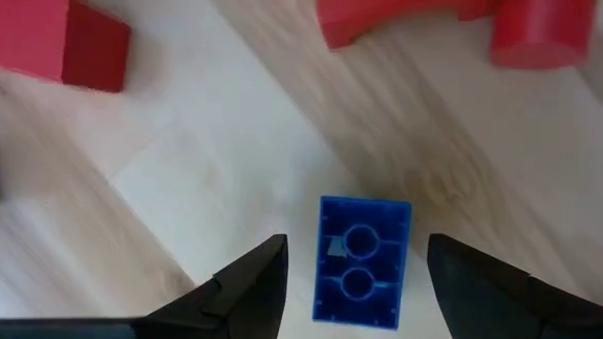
Prompt: L/R offset to the red block seen at 56,41 from the tips? [millimetres]
Response: left: 102 millimetres

Prompt: lateral delta fingertips to the small blue studded plastic block seen at 363,227
[millimetres]
Response: right: 3 millimetres

Prompt: In the wrist camera's image, what's the vertical gap between the red block seen at 56,41 and the gripper's pointing direction? [millimetres]
Response: up: 65 millimetres

Prompt: In this picture, how far from the camera is the small blue studded plastic block seen at 363,227? [millimetres]
Response: 121 millimetres

Prompt: In this picture, how far from the camera is the red block seen at 56,41? [millimetres]
Response: 114 millimetres

